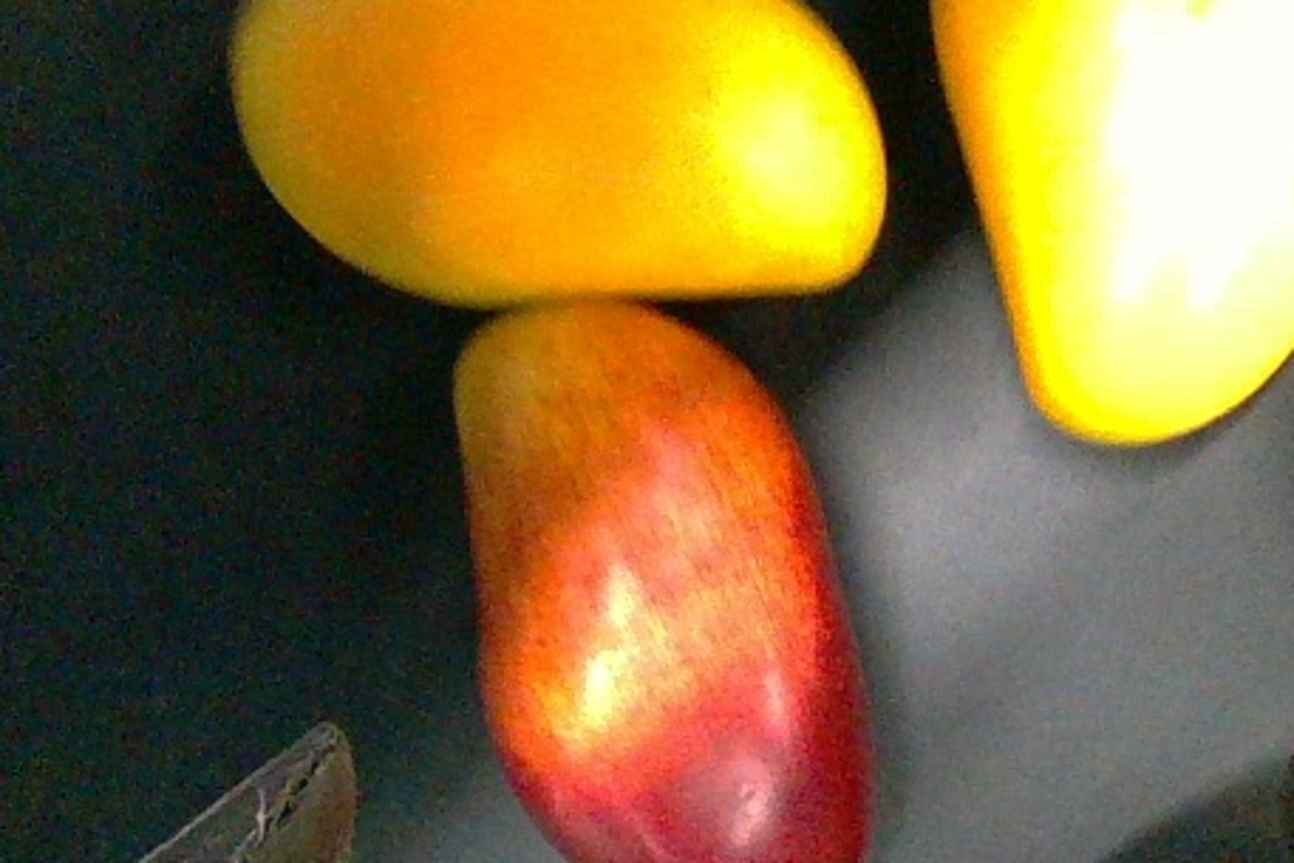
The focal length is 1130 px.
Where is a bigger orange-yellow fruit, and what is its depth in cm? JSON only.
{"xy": [505, 114], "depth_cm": 17.6}
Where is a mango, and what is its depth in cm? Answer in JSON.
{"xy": [1148, 43], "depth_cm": 16.2}
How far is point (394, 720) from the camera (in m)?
0.233
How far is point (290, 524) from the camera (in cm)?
23.5
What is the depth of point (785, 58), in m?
0.172
